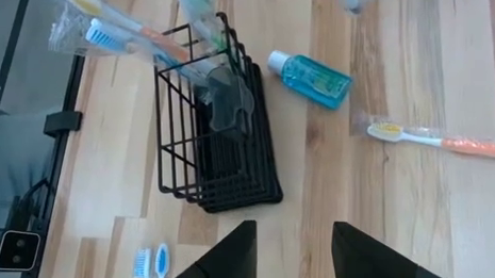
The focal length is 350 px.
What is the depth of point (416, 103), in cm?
32.9
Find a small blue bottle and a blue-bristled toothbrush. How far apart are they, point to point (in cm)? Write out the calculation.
Small blue bottle: pixel (324, 84), depth ≈ 34.3 cm
Blue-bristled toothbrush: pixel (142, 261), depth ≈ 36.2 cm
Gap across the image ≈ 26.1 cm
Depth gap = 36.2 − 34.3 = 1.9 cm
Straight-line distance = √(gap across the image² + depth gap²) = √(26.1² + 1.9²) = 26.2 cm
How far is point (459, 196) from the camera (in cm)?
29.9
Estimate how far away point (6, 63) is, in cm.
187.0
